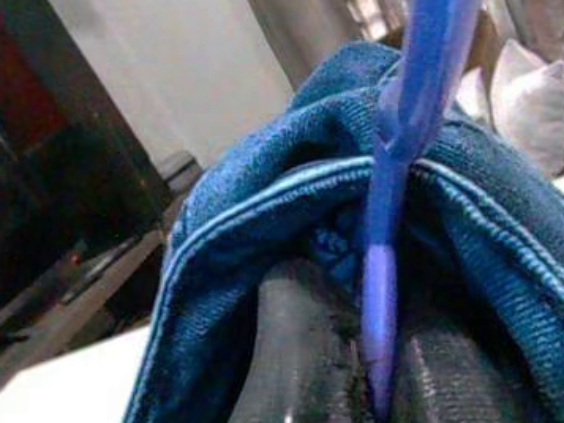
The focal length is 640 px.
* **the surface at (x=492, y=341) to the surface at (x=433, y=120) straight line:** 2.6 cm
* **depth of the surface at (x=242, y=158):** 10.6 cm
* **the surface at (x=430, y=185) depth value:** 7.8 cm
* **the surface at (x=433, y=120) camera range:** 7.3 cm
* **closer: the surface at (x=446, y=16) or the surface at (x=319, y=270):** the surface at (x=446, y=16)
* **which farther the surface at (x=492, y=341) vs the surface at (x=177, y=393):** the surface at (x=177, y=393)
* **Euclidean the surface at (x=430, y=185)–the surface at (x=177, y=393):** 5.1 cm
